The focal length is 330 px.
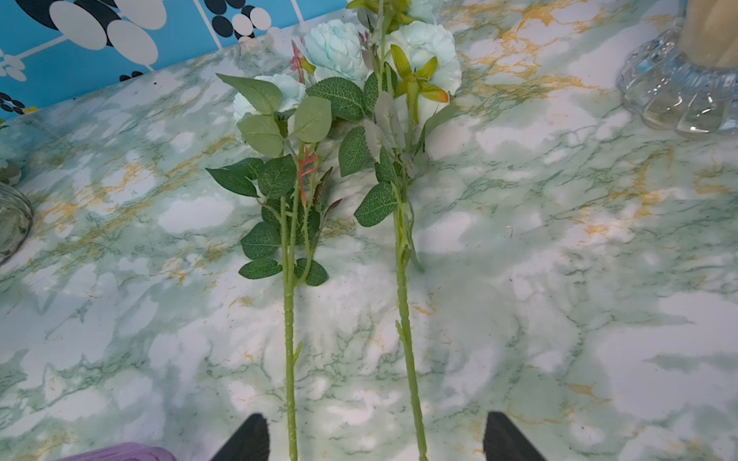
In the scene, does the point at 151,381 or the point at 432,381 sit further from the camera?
the point at 151,381

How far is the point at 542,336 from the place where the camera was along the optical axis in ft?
0.645

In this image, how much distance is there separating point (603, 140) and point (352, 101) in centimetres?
19.1

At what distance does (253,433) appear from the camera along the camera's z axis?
3.60 inches

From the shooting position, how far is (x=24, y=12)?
408mm

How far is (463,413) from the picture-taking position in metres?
0.188

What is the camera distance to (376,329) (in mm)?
223

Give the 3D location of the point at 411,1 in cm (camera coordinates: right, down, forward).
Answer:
(3.2, -15.9, 25.2)

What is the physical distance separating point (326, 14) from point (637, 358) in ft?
1.446

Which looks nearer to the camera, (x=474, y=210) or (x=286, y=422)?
(x=286, y=422)

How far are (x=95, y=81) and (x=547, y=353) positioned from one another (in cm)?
63.7

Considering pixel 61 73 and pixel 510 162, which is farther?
pixel 61 73

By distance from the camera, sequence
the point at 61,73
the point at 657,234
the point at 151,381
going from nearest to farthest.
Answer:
the point at 657,234
the point at 151,381
the point at 61,73

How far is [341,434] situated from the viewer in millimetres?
198

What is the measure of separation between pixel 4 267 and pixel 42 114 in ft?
0.841

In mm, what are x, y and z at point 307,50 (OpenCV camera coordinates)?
(-52, -142, 285)

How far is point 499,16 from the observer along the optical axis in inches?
13.28

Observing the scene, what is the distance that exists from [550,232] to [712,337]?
0.096 m

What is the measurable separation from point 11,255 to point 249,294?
0.310 m

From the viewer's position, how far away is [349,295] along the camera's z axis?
23.9 cm

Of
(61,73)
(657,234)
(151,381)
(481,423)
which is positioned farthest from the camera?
(61,73)

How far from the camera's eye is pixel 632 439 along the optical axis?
16.5cm

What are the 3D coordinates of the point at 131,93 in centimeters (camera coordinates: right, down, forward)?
(-32.2, -17.3, 45.0)
